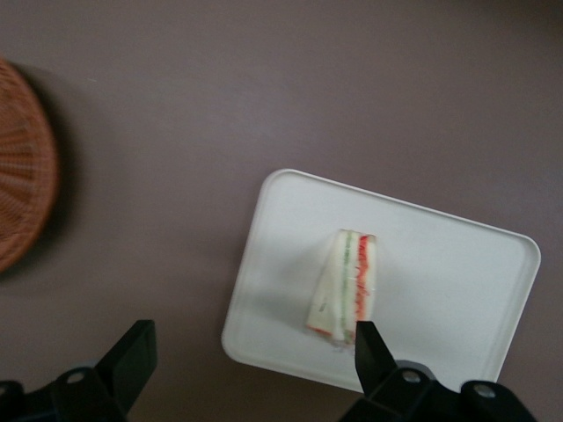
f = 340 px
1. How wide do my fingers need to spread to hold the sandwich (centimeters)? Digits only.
7.2
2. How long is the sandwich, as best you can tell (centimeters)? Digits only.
14.9
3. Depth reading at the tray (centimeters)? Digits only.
45.1
